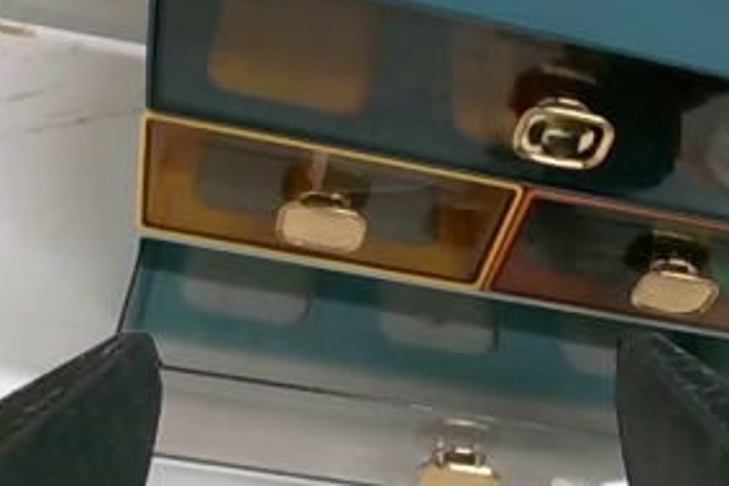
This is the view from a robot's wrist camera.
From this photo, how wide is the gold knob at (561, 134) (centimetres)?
3.8 centimetres.
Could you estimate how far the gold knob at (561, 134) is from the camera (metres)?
0.398 metres.
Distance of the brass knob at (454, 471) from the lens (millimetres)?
450 millimetres.
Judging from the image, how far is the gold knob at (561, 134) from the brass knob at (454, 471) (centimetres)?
16.0 centimetres.
